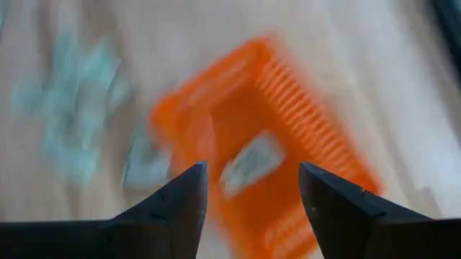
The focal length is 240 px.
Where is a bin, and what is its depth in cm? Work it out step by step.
Pixel: (288, 122)
Opposite edges: (210, 194), (325, 113)
Size in the image = sqrt((325 - 210)**2 + (194 - 113)**2) = 141 px
Actual size ~ 13.0 cm
Depth = focal length * actual size / size in the image = 240 * 13.0 / 141 = 22.1 cm
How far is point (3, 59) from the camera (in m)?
0.221
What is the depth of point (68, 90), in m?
0.217
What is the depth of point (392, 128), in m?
0.233
